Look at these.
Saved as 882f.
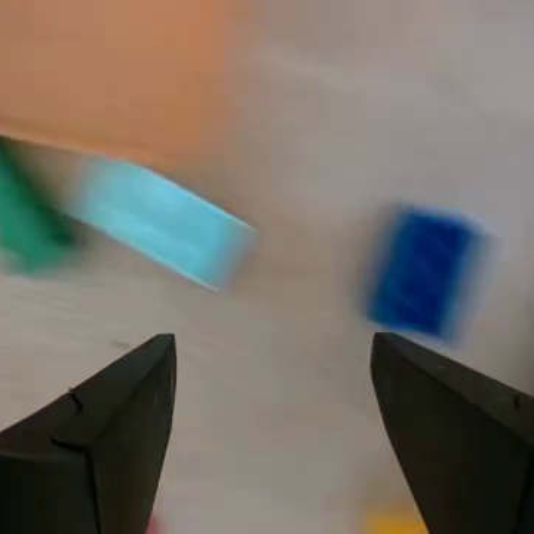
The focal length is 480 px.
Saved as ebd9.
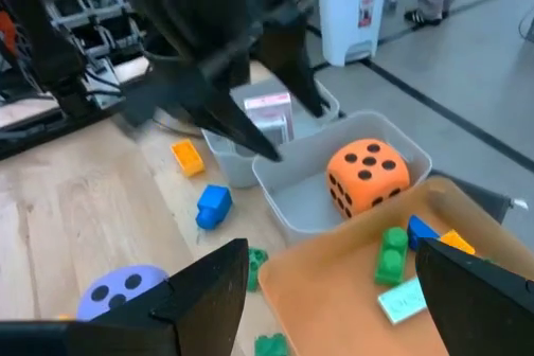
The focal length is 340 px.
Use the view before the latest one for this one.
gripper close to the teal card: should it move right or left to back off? right
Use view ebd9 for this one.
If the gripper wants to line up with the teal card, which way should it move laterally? right
